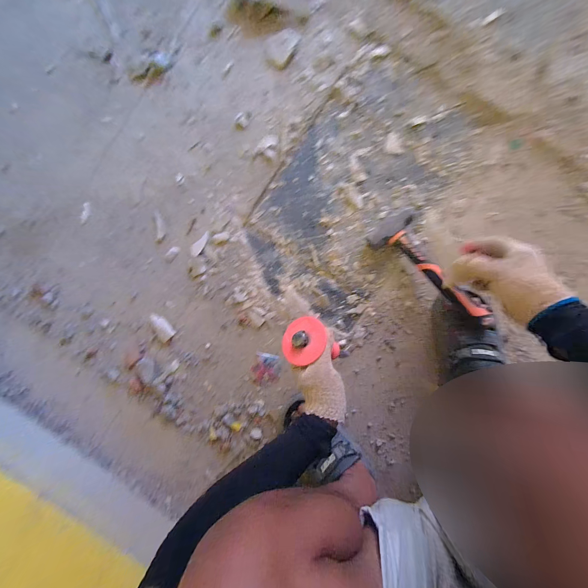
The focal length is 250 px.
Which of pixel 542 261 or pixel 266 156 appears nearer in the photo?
pixel 542 261

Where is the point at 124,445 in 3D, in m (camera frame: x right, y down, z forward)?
(-0.384, 0.344, 0.564)

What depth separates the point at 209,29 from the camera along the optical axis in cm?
50.9

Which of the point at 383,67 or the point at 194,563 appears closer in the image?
the point at 194,563

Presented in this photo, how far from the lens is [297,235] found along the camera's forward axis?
0.546m

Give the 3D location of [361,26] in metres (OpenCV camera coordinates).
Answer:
(0.139, -0.556, 0.515)

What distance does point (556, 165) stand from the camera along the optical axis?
0.520 meters

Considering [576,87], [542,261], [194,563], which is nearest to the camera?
[194,563]

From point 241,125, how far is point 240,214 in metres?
0.185

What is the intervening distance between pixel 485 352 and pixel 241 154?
24.44 inches

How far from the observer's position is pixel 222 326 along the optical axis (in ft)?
1.796

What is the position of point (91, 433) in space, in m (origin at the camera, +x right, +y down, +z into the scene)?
(-0.461, 0.317, 0.566)

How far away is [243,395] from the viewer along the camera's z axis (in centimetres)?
55.3

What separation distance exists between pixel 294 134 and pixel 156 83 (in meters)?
0.306

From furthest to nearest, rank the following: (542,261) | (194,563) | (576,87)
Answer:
(576,87) → (542,261) → (194,563)

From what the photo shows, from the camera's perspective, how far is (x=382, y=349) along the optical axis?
544 mm

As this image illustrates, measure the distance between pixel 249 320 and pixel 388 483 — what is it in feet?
1.552

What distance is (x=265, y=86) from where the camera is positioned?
1.715 feet

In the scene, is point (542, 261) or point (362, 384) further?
point (362, 384)

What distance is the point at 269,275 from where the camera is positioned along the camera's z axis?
549mm

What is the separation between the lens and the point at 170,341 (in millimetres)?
545

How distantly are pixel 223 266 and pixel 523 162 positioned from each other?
67.2 cm

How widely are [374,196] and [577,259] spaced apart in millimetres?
442
